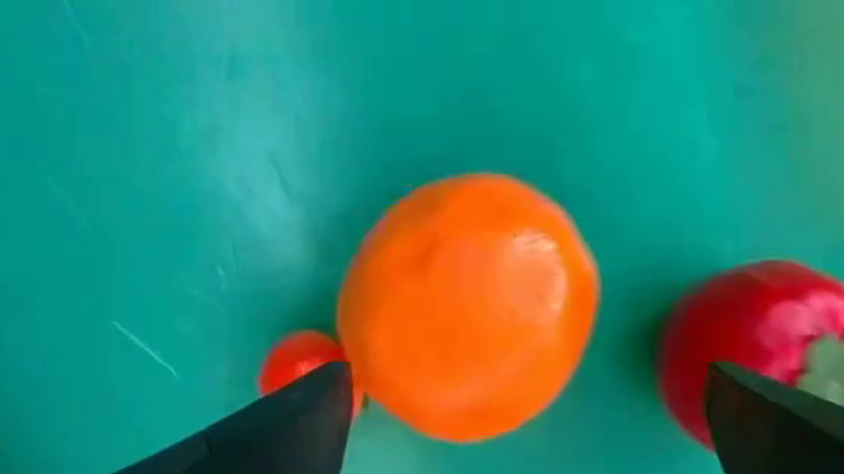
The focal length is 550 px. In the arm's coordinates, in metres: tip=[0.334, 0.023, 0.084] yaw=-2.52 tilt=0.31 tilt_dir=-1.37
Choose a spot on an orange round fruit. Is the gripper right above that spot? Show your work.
Orange round fruit: pixel (471, 292)
Where the gripper would land: (517, 364)
Error right in the picture ≈ -0.011 m
Error up in the picture ≈ 0.018 m
Picture right, in the arm's axes = (cos(yaw), sin(yaw)) = (cos(-2.52), sin(-2.52)) = (-0.813, -0.582)
Picture up, in the arm's axes = (-sin(yaw), cos(yaw)) = (0.582, -0.813)
Move = error right × picture right + error up × picture up = -0.011 × (-0.813, -0.582) + 0.018 × (0.582, -0.813) = (0.019, -0.008) m
Goal = tip + move = (0.334, 0.023) + (0.019, -0.008) = (0.353, 0.015) m
Length of the move = √(0.019² + (-0.008)²) = 0.021 m
Lined up (within 0.02 m)? 0.021 ≥ 0.02, so no
